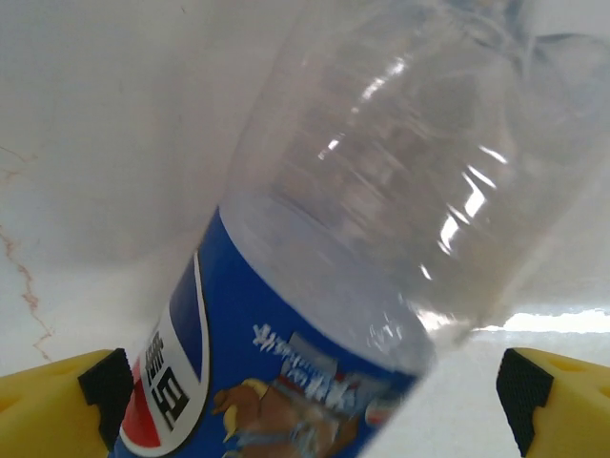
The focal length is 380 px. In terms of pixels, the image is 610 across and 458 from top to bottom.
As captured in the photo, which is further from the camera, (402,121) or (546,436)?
(402,121)

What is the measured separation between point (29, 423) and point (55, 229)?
9.4 centimetres

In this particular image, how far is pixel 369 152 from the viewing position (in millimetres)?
111

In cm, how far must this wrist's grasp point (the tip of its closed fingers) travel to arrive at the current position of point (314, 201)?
4.9

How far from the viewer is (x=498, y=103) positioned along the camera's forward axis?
10.2cm

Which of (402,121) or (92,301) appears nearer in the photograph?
(402,121)

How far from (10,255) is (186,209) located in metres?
0.079

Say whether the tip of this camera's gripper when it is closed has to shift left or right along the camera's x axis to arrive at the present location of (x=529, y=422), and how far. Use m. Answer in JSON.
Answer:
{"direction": "right", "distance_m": 0.047}

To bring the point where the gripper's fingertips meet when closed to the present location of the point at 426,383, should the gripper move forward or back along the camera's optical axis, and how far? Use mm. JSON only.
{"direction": "forward", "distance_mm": 32}

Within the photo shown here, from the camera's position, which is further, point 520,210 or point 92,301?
point 92,301

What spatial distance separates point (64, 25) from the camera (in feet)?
0.390

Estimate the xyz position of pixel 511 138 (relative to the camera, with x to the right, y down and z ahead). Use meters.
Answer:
(0.057, -0.025, 0.103)

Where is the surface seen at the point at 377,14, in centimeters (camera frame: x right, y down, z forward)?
(2.0, -5.9, 10.2)

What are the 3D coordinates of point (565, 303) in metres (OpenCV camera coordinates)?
(0.078, 0.023, 0.111)

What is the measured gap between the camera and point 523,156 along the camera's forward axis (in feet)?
0.341

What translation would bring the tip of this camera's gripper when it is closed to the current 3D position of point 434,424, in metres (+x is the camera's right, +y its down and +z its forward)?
(0.043, 0.033, 0.035)

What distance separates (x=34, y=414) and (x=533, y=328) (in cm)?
12.8

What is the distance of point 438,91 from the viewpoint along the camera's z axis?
104 millimetres

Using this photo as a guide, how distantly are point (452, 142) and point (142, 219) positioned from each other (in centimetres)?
10.4

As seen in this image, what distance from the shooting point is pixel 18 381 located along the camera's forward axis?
0.074 metres

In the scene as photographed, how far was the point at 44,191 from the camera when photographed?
13.5cm

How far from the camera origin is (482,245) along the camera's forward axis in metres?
0.112

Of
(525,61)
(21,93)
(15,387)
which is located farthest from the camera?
(21,93)

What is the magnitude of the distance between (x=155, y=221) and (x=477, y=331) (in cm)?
11.3

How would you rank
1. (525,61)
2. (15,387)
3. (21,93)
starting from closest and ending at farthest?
(15,387) → (525,61) → (21,93)

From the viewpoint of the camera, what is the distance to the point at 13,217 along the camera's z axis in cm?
14.0

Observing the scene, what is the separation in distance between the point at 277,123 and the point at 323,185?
0.023 metres
